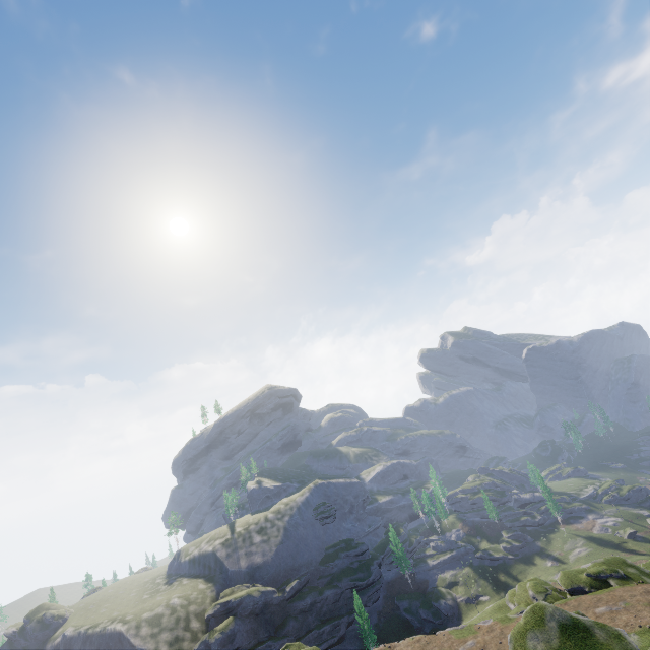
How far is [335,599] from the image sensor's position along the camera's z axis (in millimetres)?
79750

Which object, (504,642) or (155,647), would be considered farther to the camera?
(155,647)

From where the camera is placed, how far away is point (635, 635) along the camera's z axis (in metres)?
33.0

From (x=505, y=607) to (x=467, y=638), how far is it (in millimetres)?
27199

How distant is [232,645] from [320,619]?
21291 mm

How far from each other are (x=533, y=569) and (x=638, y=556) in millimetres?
21416

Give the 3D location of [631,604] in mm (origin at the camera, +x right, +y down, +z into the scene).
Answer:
(34567, 31586, 36688)

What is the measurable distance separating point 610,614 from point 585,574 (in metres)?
7.25

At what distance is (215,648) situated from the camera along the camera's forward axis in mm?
64000

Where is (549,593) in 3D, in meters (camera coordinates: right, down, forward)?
(29.66, 35.41, 42.84)

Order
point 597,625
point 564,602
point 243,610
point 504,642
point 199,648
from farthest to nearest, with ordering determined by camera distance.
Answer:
1. point 243,610
2. point 199,648
3. point 564,602
4. point 504,642
5. point 597,625

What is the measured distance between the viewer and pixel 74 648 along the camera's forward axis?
73.4 m

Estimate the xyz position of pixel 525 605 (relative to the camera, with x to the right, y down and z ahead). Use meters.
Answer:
(26.33, 36.86, 42.66)

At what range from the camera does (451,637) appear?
40.7 m

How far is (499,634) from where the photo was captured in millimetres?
38781

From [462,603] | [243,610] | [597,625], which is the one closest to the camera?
[597,625]

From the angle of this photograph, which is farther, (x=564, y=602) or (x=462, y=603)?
(x=462, y=603)

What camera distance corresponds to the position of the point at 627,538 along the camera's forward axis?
256 ft

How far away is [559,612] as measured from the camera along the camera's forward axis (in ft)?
92.2

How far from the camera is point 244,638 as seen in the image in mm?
67688

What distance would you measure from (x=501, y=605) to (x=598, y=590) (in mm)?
25998

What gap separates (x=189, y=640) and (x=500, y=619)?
6499 cm
